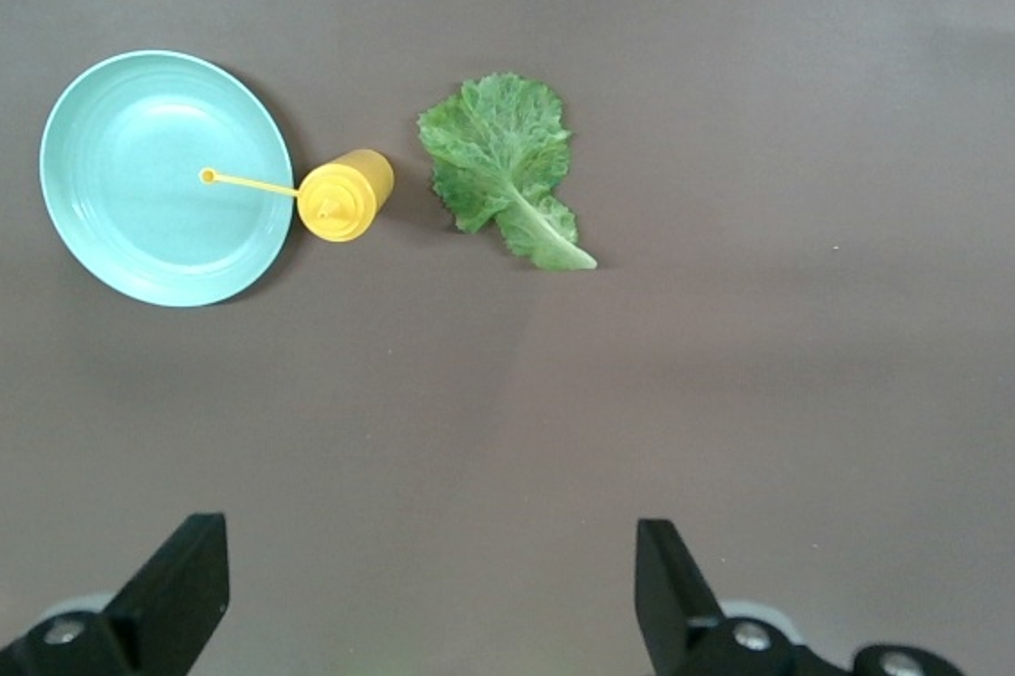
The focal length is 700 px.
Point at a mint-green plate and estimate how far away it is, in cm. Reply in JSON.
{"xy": [152, 116], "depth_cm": 54.7}
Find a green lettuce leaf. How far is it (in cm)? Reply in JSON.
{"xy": [493, 137], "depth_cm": 53.6}
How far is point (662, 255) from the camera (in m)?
0.575
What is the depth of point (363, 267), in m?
0.581
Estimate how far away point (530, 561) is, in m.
0.646
